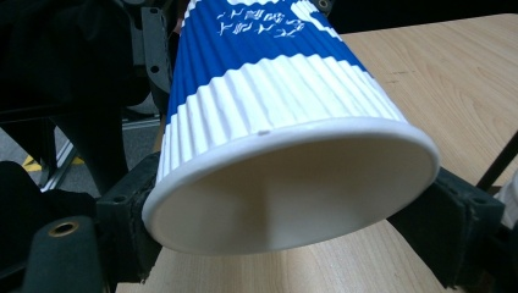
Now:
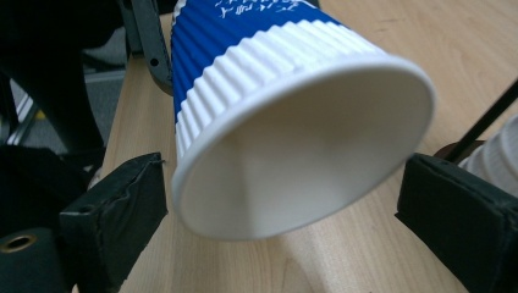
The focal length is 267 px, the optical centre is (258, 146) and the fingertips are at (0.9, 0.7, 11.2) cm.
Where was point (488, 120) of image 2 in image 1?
[501, 165]
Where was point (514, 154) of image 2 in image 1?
out of view
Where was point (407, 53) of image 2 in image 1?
[419, 102]
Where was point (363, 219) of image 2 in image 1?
[385, 266]
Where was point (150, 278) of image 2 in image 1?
out of view
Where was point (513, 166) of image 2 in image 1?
out of view
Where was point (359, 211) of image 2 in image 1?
[380, 257]
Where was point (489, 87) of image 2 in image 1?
[504, 132]
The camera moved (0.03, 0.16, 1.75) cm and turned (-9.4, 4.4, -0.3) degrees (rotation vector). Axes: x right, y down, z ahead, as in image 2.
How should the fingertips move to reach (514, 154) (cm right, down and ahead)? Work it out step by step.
Match in image 1: out of view, so can't triangulate
Estimated depth ≈ 13.1 cm
Right of the camera = (x - centre x) × depth / focal length = (514 - 258) × 13.1 / 267 = 12.6 cm
Down from the camera = (y - centre y) × depth / focal length = (154 - 146) × 13.1 / 267 = 0.4 cm
From the fingertips = (right, down, depth) - fingertips = (12.6, 0.4, 13.1) - (0.9, 0.7, 11.2) = (11.7, -0.3, 1.9) cm
Between the fingers? no
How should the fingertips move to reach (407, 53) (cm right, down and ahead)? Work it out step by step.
Match in image 1: (419, 102)
Lens distortion: small
With the camera's turn undone = (419, 102) rotated by (9.4, -4.4, 0.3) degrees = (398, 59)
Disparity in x = 398 - 407 = -9 px, too small to triangulate
Estimated depth ≈ 28.8 cm
Right of the camera ≈ 16.3 cm
Down from the camera ≈ -10.2 cm
From the fingertips = (right, down, depth) - fingertips = (16.3, -10.2, 28.8) - (0.9, 0.7, 11.2) = (15.4, -10.9, 17.6) cm
Between the fingers? no
